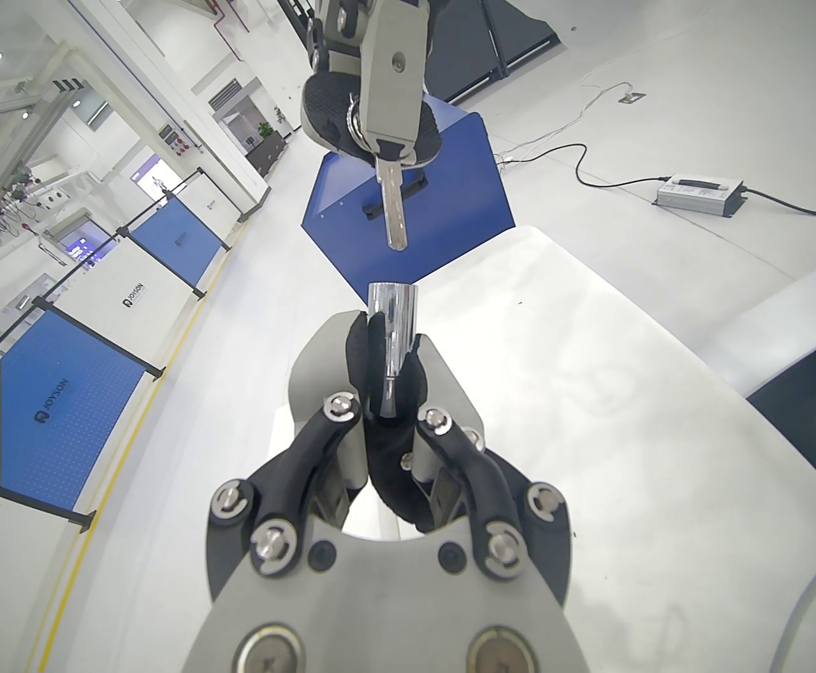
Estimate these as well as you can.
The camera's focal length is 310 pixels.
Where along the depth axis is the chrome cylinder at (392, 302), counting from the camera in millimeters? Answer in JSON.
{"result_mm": 119}
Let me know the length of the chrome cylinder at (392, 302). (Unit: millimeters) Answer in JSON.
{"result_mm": 51}
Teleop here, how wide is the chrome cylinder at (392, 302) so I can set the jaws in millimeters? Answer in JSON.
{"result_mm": 16}
